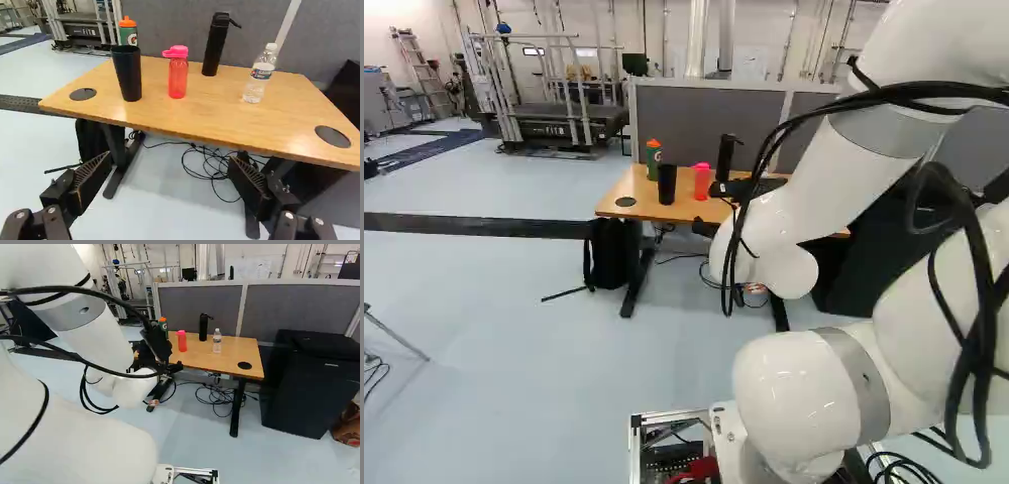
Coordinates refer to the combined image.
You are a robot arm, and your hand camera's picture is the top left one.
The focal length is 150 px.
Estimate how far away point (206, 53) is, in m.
0.677
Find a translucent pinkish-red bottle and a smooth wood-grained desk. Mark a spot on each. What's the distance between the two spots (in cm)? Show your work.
Translucent pinkish-red bottle: pixel (178, 78), depth ≈ 50.4 cm
Smooth wood-grained desk: pixel (213, 114), depth ≈ 49.5 cm
Gap in the image plane ≈ 17.0 cm
Depth gap = 50.4 − 49.5 = 0.9 cm
Total distance = √(gap in the image plane² + depth gap²) = √(17.0² + 0.9²) = 17.0 cm
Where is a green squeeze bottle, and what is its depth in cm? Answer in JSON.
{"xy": [128, 34], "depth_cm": 62.5}
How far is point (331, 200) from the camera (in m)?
0.714
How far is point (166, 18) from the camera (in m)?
0.791
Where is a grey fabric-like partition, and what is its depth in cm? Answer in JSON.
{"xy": [169, 4], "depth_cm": 74.8}
